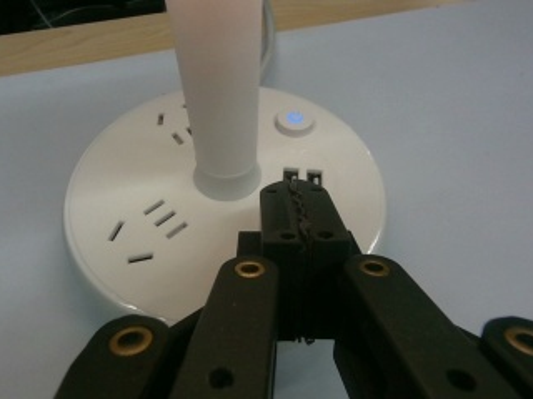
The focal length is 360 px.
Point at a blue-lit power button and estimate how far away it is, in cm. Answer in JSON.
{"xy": [293, 120], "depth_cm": 14.7}
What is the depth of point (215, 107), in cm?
9.7
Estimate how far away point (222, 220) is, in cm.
12.0
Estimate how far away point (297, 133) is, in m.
0.14
